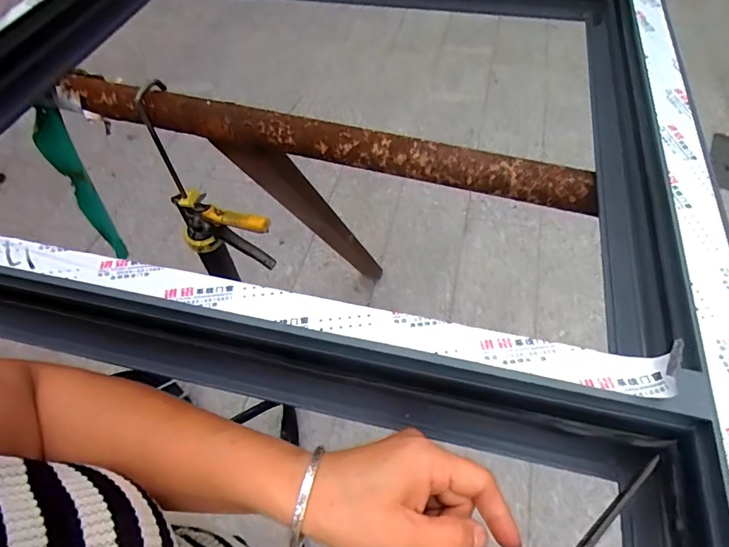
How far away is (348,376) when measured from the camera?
1.038 feet

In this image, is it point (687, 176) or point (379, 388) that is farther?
point (687, 176)

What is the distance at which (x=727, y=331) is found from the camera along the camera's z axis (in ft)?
0.936

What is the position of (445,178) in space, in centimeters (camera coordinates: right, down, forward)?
(9.4, -10.9, 52.9)

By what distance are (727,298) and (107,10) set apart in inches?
31.52

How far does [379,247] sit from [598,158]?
4.373 feet

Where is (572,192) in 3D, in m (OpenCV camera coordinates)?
(0.225, -0.088, 0.499)

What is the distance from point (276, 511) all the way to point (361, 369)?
99 mm

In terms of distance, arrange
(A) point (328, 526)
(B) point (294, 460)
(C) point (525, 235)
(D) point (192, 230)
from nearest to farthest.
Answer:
1. (A) point (328, 526)
2. (B) point (294, 460)
3. (D) point (192, 230)
4. (C) point (525, 235)

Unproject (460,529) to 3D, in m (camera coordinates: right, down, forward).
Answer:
(0.056, 0.148, 0.266)

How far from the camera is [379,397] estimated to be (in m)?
0.325

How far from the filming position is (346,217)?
5.866 feet

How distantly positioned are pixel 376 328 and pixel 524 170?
30.9 cm

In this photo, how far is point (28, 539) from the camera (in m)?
0.207

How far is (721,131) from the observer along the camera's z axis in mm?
2143

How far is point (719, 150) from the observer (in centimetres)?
207.9

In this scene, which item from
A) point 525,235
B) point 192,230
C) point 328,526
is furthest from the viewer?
point 525,235

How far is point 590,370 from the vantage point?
0.275 meters

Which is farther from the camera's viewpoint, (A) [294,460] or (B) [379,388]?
(B) [379,388]

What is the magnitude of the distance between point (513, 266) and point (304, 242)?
81.6 centimetres

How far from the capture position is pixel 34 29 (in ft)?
2.114

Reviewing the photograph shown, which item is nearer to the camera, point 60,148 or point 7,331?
point 7,331
